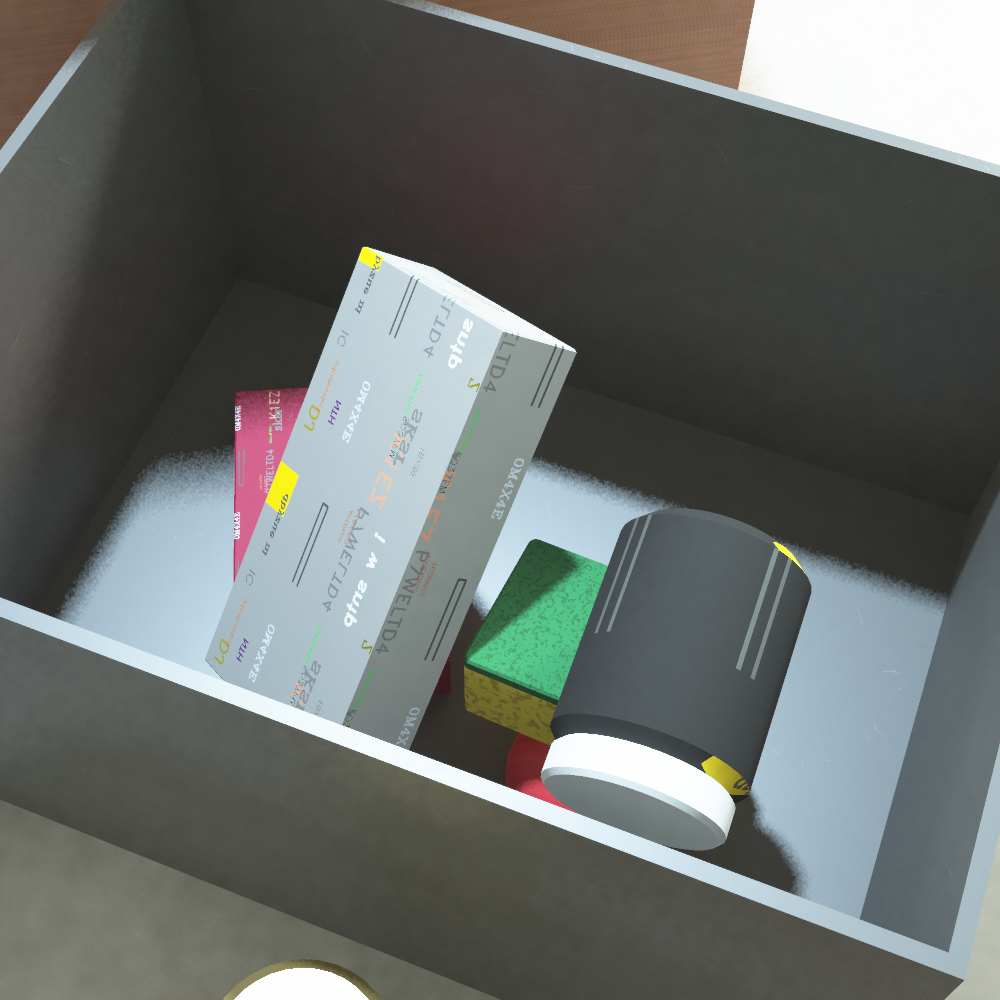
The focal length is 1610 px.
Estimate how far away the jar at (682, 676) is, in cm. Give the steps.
Actual size: about 7.1 cm
Endpoints: (581, 639), (774, 710)
Size in the image = sqrt((774 - 581)^2 + (710 - 639)^2) = 206 px
Distance from the camera = focal length * actual size / size in the image = 1610 * 7.1 / 206 = 55.5 cm
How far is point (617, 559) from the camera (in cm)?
57.5
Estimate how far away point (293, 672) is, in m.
0.617
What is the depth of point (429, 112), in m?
0.682
